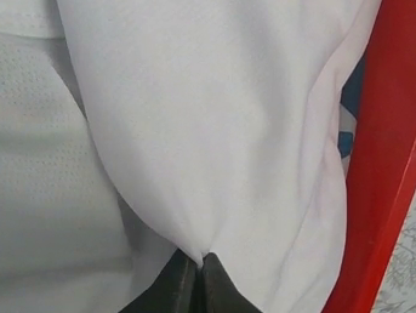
1. Check whether the distance from the camera to the white t-shirt @ <222, 79> exceeds 9 inches. True or false?
false
2. Depth of pixel <112, 95> from the viewer? Round it. Tell me briefly.
Around 5 inches.
3. How far does pixel <106, 295> lie from the point of view of this shot? Round it. Tell me briefly.
About 6 inches from the camera.
4. depth from camera for pixel <94, 242>
Round it. Answer in a sentence.
Pixel <94, 242> sits about 6 inches away.
5. Taking depth into account, what's the distance between pixel <309, 155> and pixel <112, 95>? Round it. Answer in a sentence.
It comes to 3 inches.
6. Depth of pixel <241, 250> from the viewer? Round it. Answer in a sentence.
The depth is 6 inches.
7. Is pixel <120, 164> less than 3 inches away from where the picture was taken? True or false?
false
